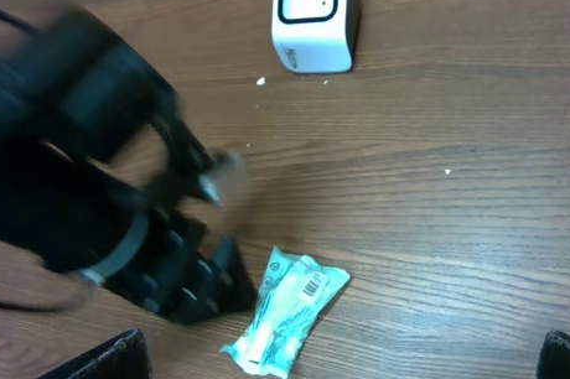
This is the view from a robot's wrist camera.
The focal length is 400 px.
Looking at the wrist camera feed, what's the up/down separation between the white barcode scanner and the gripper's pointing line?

Up by 8.6 cm

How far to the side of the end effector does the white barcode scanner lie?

Left by 3.1 cm

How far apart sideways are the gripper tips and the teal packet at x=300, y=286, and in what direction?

Left by 4.1 cm

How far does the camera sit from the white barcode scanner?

44.0 cm

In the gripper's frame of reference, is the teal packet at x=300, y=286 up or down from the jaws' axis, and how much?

Down by 15.9 cm

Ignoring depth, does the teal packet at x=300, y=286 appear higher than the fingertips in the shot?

Yes

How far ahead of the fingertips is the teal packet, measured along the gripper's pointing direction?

24.5 cm

